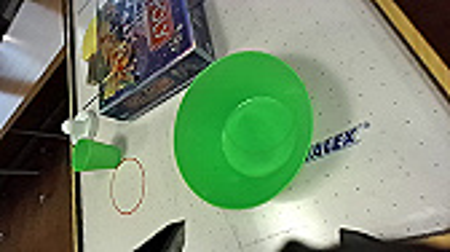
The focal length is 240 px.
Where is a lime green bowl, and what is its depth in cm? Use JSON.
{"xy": [245, 121], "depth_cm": 38.0}
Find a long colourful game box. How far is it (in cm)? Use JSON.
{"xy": [154, 54], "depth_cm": 42.6}
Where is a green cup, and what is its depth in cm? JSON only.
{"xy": [97, 156], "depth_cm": 51.2}
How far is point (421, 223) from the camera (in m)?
0.239
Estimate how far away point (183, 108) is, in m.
0.371
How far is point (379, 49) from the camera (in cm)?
28.4
